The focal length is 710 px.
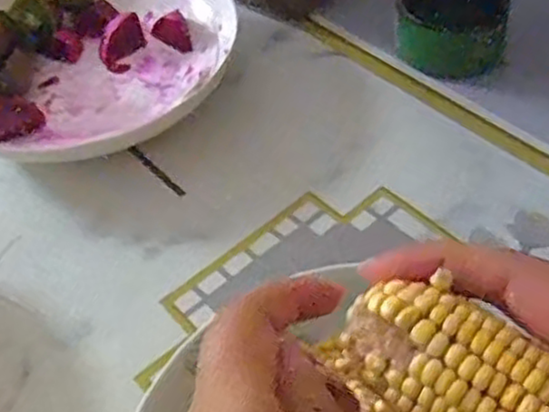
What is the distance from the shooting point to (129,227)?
0.408 m

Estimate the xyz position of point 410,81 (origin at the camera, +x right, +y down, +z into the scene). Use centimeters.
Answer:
(9.0, -8.2, 46.7)

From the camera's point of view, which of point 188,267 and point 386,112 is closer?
point 188,267

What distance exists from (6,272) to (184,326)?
4.34 inches

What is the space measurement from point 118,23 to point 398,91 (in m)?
0.202

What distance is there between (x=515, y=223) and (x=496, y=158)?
0.049 m

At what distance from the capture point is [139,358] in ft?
1.174

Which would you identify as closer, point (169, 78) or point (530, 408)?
point (530, 408)

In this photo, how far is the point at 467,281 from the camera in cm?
21.7

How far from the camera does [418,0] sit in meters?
0.456

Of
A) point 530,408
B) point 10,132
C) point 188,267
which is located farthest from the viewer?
point 10,132

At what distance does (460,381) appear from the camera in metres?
0.201

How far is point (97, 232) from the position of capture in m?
0.405

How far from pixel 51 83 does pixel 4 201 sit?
98 mm

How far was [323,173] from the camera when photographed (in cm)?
42.6

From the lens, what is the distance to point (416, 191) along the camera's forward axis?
410 millimetres

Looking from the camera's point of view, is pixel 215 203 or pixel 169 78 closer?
pixel 215 203

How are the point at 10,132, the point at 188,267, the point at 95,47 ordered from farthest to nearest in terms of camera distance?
the point at 95,47
the point at 10,132
the point at 188,267

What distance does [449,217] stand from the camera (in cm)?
39.8

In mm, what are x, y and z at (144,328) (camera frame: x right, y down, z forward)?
(-67, 63, 368)

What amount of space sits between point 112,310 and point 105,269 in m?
0.027

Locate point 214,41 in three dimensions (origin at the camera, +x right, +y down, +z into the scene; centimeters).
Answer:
(-4.1, -11.2, 48.2)

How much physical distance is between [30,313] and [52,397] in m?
0.051
